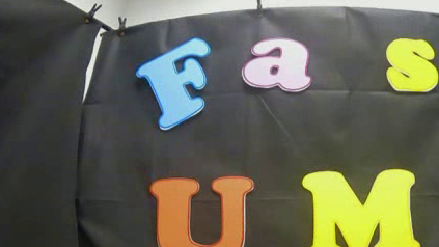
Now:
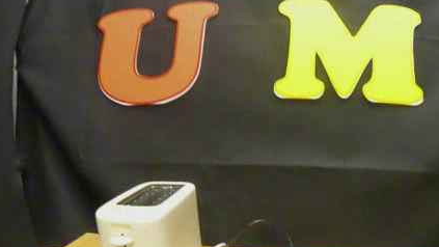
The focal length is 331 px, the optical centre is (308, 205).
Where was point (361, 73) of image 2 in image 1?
[371, 236]
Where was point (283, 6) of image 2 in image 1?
[306, 181]
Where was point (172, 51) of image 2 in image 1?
[220, 223]
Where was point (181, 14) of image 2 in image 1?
[223, 188]
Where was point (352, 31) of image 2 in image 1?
[361, 200]
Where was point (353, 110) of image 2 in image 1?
out of view
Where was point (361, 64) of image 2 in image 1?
[371, 228]
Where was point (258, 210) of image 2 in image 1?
out of view
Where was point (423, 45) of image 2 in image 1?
[418, 201]
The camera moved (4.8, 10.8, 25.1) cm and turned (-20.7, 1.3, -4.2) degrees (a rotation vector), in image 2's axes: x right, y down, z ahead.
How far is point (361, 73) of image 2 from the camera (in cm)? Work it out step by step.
Match in image 1: (371, 236)
Lens distortion: too large to triangulate
Estimated depth ≈ 69.9 cm
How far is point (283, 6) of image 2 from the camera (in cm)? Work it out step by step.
Match in image 1: (306, 181)
Lens distortion: too large to triangulate
Estimated depth ≈ 64.2 cm
